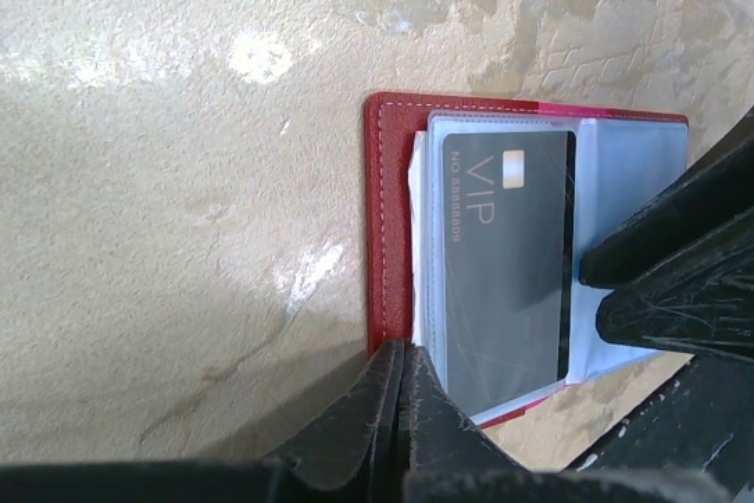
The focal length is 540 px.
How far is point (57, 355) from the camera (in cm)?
10.4
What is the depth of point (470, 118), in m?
0.149
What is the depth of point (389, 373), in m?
0.118
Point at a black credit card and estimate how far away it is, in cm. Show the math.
Pixel: (506, 181)
Edge pixels: (508, 133), (512, 400)
Size in pixels = sqrt((512 - 508)^2 + (400 - 133)^2) = 267 px
Physical size ≈ 8.5 cm
Depth = focal length * physical size / size in pixels = 540 * 8.5 / 267 = 17.2 cm
